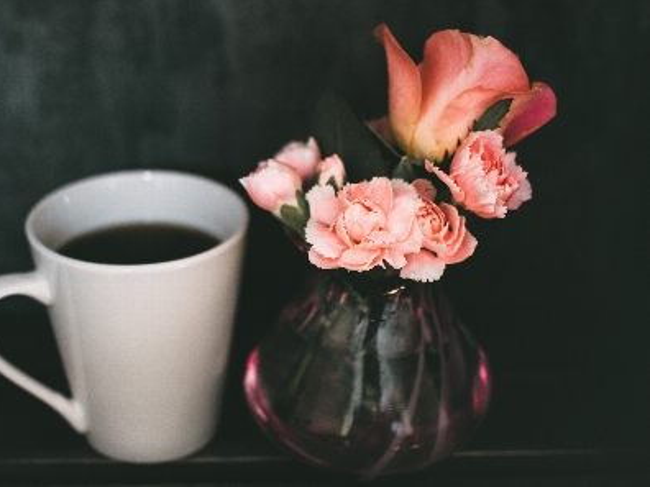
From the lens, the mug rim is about 43 cm away.
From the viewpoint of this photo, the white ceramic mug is 44 cm away.
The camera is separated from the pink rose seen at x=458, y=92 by 42 cm.
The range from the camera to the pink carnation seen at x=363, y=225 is 40 cm.
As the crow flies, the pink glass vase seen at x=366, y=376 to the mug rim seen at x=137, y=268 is 10 cm.
